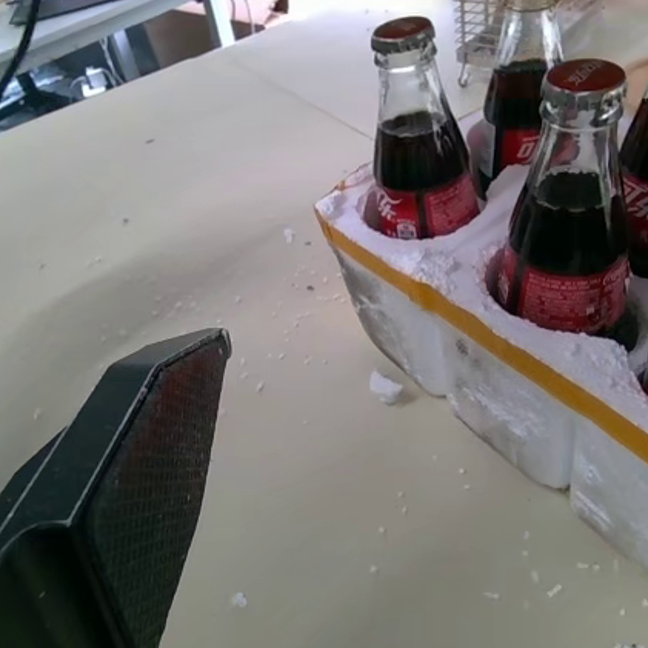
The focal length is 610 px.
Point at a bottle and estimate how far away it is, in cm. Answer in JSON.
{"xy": [425, 197], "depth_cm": 28.9}
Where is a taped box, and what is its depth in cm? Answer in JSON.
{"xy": [551, 397], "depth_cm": 23.1}
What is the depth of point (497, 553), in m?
0.280
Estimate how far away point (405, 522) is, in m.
0.300
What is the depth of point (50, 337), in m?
0.453
